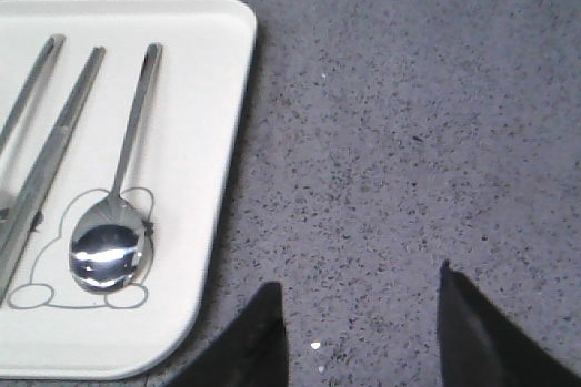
### which direction should the robot hand go, and how much, to face the white plate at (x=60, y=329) straight on
left 13.8 cm / down 8.9 cm

### How far to go forward till I'm level with the white plate?
11.3 cm

